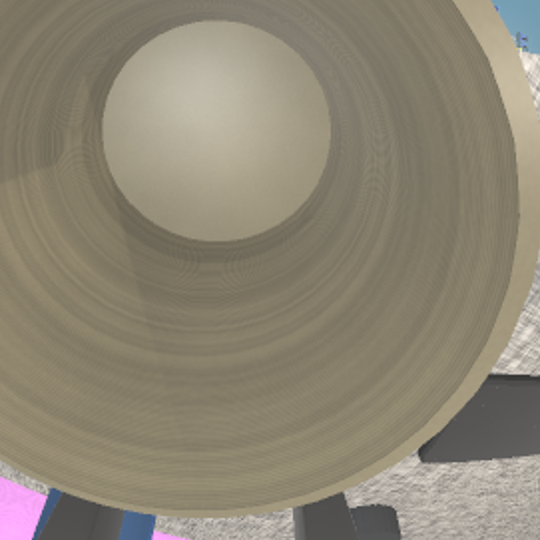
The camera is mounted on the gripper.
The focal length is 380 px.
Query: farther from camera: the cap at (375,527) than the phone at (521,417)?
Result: yes
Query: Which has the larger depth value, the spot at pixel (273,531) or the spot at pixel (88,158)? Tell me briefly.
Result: the spot at pixel (273,531)
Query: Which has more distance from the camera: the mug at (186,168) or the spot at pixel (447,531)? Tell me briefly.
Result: It would be the spot at pixel (447,531).
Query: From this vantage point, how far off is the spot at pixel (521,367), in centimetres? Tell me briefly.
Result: Estimated at 17.8 centimeters.
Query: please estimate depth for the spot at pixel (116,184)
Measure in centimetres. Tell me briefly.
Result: 12.3 centimeters from the camera.
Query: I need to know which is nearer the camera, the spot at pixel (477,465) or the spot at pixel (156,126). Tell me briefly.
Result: The spot at pixel (156,126) is closest.
